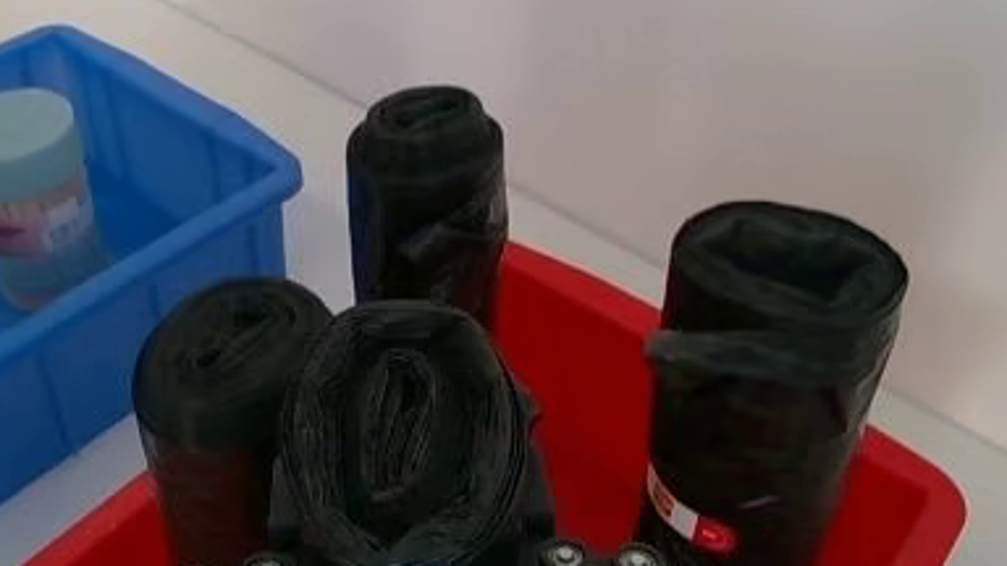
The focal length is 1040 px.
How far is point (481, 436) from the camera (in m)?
0.146
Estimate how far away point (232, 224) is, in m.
0.377
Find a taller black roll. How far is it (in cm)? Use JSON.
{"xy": [782, 310], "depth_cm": 20.5}
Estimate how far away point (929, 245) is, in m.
0.358
